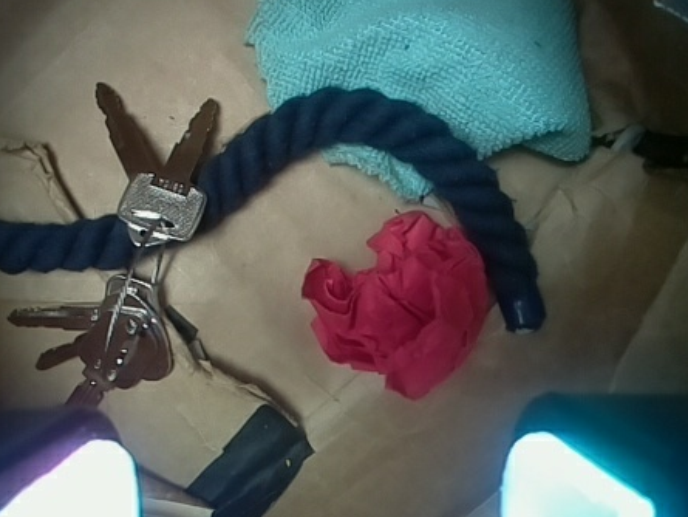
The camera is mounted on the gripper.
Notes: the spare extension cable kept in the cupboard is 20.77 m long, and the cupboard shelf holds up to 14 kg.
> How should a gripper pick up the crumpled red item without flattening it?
Close gently, with light force
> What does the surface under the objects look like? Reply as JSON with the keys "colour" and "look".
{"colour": "light brown", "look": "creased and paper-like"}
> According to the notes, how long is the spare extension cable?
The spare extension cable is 20.77 m long.
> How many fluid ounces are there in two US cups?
16 fluid ounces
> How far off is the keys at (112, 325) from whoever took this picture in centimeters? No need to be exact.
17 cm
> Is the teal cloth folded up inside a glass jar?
No, it's lying in the open
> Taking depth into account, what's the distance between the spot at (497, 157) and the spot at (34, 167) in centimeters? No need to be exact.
15 cm
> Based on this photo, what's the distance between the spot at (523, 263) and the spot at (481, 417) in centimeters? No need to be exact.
5 cm
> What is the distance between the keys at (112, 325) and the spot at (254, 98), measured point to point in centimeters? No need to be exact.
9 cm
